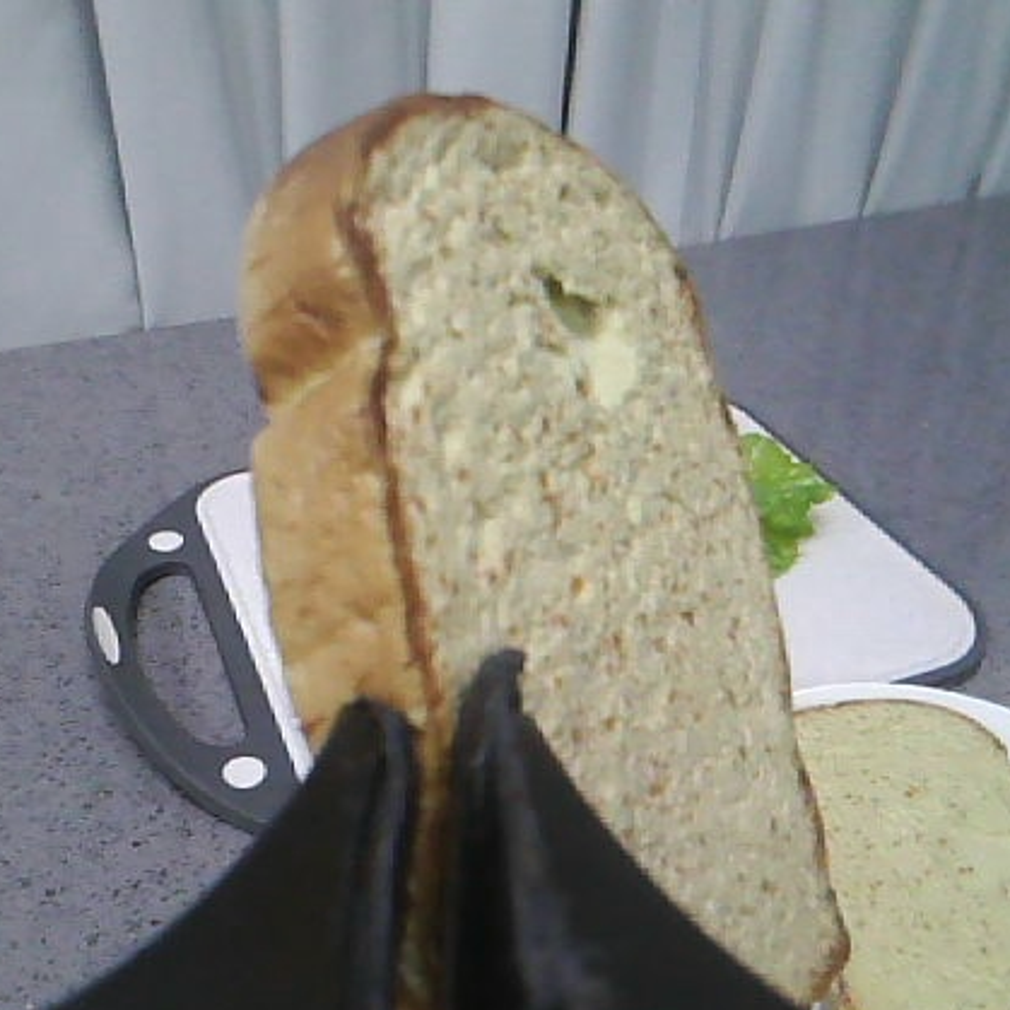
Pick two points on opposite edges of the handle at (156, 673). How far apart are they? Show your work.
Real size ≈ 6.1 cm
Edge pixels: (105, 687), (249, 650)
Size in the image = √((249 − 105)² + (687 − 650)²) = 149 px
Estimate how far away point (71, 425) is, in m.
0.634
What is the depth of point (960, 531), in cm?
57.6
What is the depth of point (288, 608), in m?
0.127
